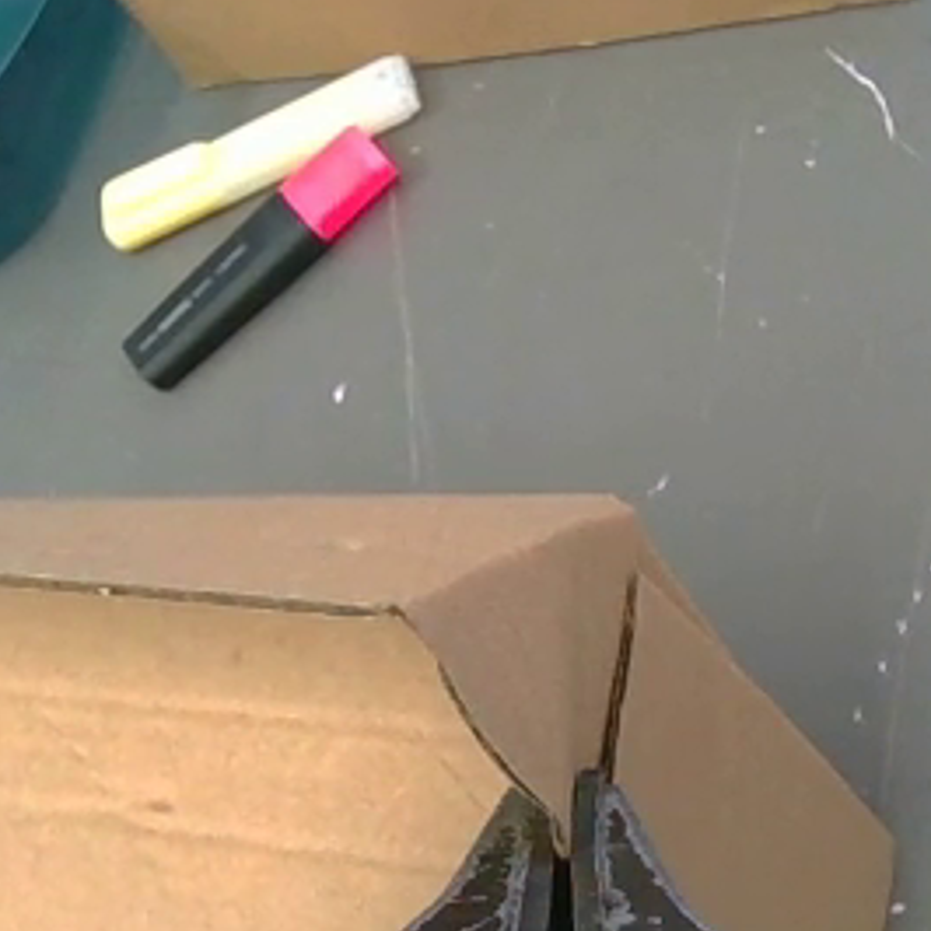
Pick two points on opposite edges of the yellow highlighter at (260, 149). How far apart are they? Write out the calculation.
Actual span ≈ 11.9 cm
Endpoints: (101, 225), (414, 77)
Span in the image = √((414 - 101)² + (225 - 77)²) = 346 px
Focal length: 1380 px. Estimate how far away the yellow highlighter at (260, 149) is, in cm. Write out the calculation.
Depth = focal length × actual span / span in the image = 1380 × 11.9 / 346 = 47.5 cm
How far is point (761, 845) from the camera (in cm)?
21.0
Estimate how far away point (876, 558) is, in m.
0.35
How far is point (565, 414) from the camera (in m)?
0.39
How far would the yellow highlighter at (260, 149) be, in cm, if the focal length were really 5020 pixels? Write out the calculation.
Depth = focal length × actual span / span in the image = 5020 × 11.9 / 346 = 172.7 cm
